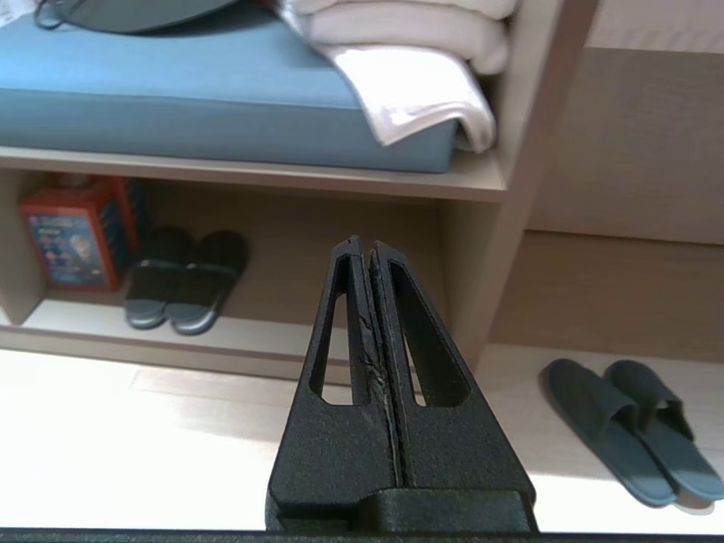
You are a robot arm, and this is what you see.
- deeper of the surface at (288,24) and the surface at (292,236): the surface at (292,236)
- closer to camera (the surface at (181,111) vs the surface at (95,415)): the surface at (181,111)
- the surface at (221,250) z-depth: 99.1cm
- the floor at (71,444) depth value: 76.7cm
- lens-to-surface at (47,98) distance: 59.0cm
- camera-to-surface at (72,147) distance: 62.7cm
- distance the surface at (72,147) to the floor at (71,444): 48.2cm
